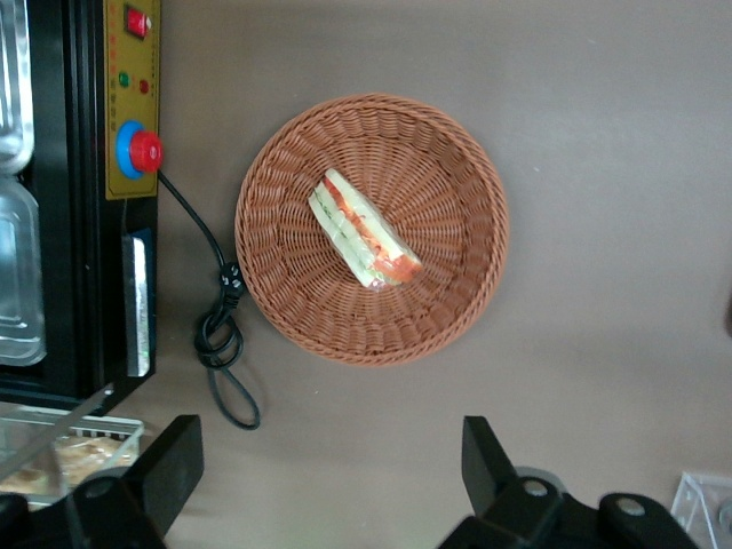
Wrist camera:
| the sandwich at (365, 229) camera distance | 43 cm |
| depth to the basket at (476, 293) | 49 cm |
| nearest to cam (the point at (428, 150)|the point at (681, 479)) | the point at (428, 150) |
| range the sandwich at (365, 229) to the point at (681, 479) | 55 cm |
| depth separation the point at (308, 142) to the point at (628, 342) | 7 cm |
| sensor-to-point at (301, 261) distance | 53 cm |
